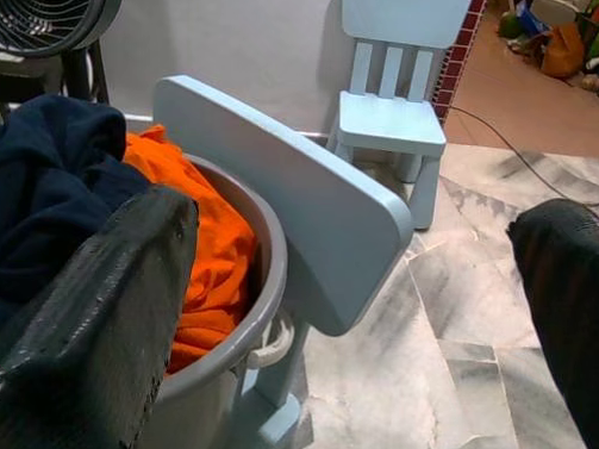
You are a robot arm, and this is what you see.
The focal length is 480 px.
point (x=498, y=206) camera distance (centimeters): 162
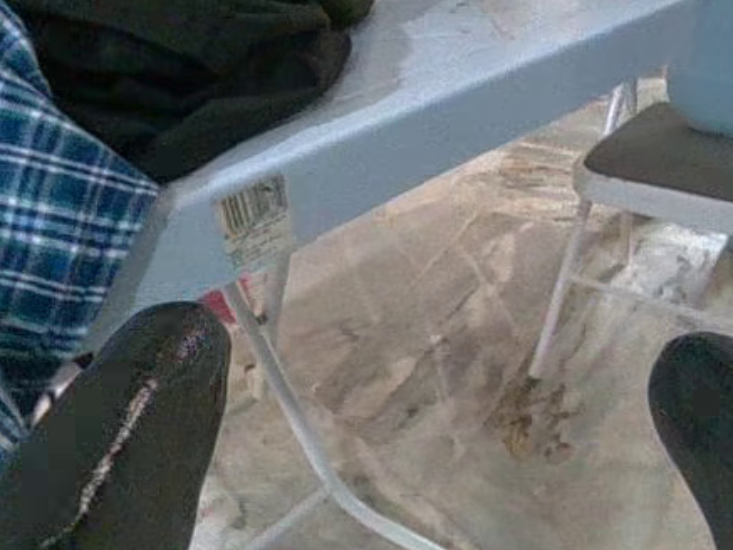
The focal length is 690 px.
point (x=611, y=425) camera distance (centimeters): 110
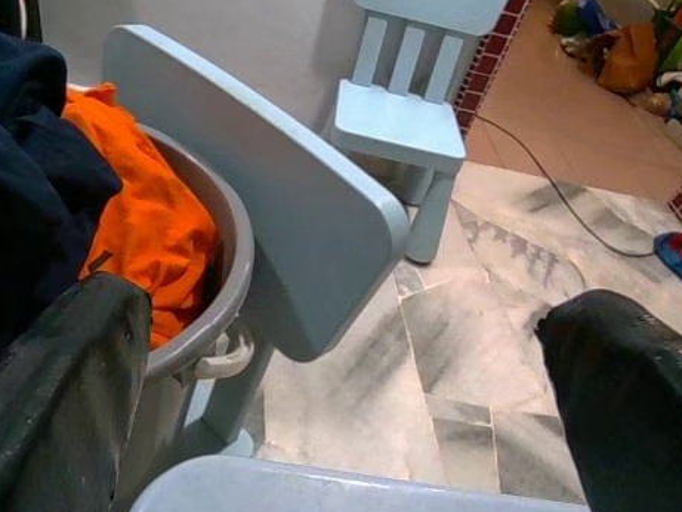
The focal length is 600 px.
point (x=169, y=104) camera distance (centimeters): 56
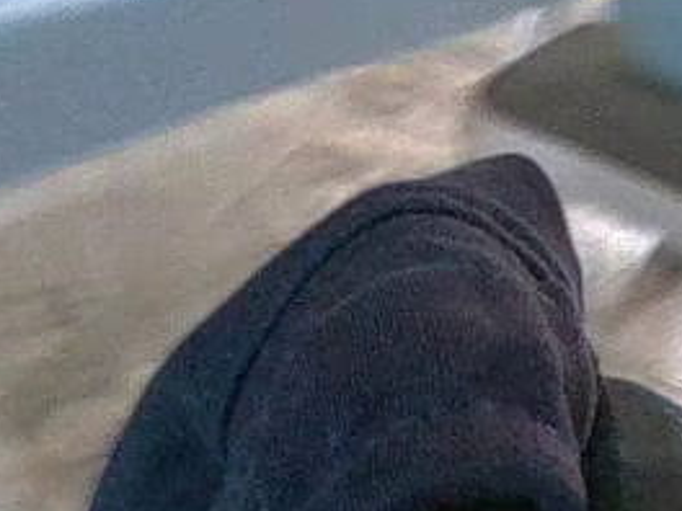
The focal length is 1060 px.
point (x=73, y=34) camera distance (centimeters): 26
